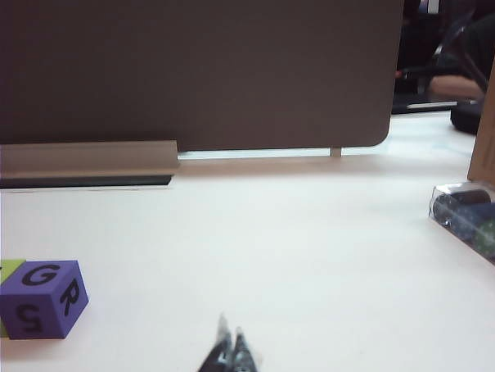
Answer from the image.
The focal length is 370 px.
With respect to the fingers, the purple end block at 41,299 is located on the left.
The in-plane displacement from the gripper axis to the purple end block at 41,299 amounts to 18.4 cm left and 15.7 cm down.
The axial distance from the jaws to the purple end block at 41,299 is 15.6 cm.
